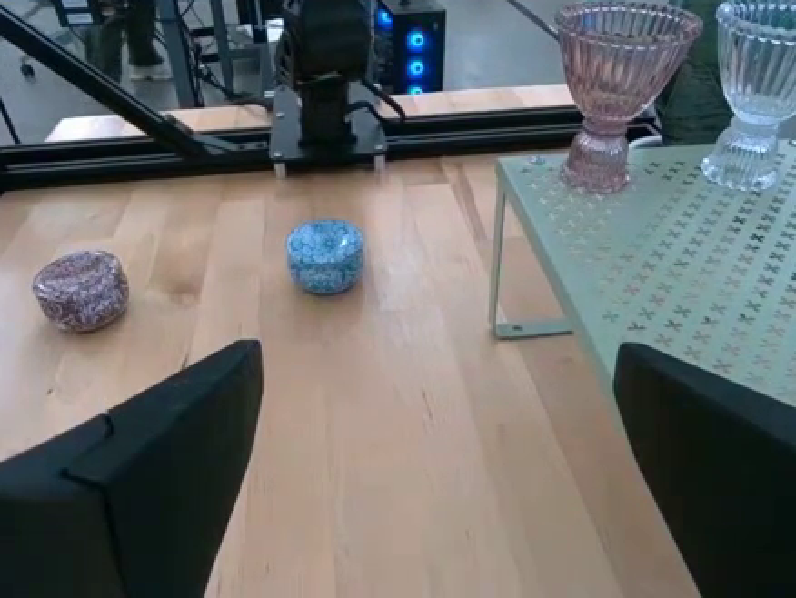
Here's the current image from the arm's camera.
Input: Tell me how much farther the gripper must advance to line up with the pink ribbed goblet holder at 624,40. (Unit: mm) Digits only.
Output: 194
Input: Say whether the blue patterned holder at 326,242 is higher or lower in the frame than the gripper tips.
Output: Higher.
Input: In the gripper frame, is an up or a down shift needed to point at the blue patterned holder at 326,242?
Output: down
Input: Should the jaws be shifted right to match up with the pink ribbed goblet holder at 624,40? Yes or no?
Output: Yes.
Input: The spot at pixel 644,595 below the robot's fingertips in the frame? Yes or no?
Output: Yes.
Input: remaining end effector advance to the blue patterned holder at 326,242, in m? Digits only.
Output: 0.345
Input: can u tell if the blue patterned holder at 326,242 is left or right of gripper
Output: left
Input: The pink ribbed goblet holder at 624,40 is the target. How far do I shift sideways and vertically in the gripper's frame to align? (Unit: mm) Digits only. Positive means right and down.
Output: (97, -59)
